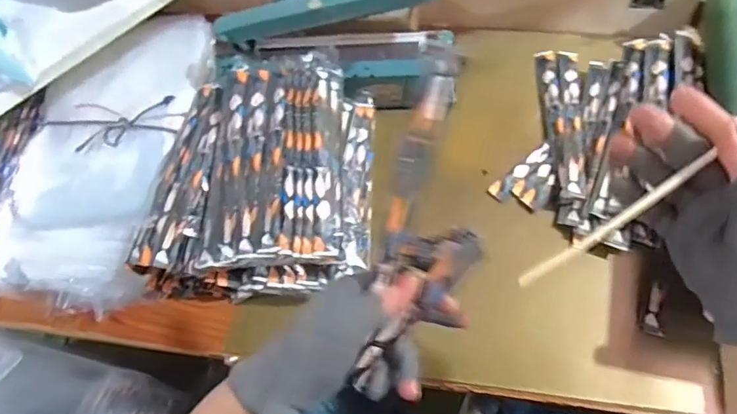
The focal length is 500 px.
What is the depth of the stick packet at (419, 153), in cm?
30.3
